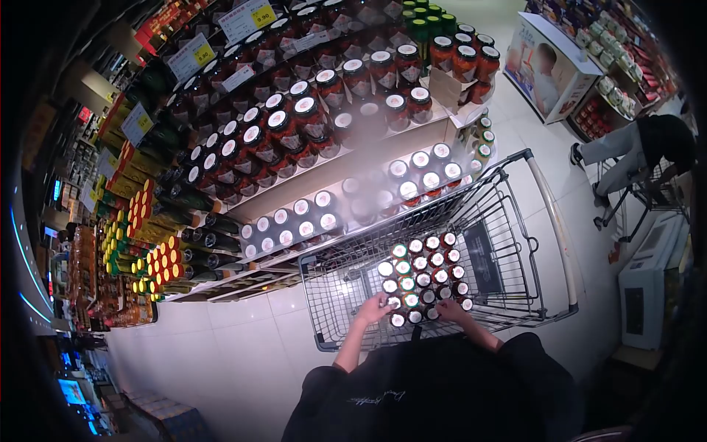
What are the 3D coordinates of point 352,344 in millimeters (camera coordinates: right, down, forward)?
(-23, 319, 495)

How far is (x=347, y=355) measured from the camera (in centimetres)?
47.0

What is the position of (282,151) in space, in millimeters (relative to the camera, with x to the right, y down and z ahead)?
(-221, -176, 588)

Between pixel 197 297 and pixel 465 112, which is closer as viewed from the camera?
pixel 465 112

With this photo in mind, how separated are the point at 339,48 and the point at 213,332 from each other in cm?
270.8

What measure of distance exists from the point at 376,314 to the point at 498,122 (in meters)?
1.868

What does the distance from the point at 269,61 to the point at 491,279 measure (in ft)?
3.234

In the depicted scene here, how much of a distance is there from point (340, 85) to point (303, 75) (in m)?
0.150

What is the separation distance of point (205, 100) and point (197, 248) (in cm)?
56.8

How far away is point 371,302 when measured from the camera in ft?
2.015

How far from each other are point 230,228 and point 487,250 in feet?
3.107

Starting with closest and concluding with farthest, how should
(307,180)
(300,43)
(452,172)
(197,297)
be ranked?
(300,43) → (452,172) → (307,180) → (197,297)

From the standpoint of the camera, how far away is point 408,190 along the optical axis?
64.0 centimetres

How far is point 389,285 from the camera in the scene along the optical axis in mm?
883

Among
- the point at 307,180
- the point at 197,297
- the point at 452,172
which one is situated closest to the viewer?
the point at 452,172

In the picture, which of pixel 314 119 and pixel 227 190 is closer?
pixel 314 119

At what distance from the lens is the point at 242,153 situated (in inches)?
20.28

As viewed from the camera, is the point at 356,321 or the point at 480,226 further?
the point at 480,226

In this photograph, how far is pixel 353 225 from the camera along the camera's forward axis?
0.758 m

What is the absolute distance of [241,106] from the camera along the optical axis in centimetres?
56.7

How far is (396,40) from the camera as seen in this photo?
52.2cm

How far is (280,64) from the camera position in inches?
19.95

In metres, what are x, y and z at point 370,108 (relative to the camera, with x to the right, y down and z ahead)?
(0.023, -0.280, 0.554)
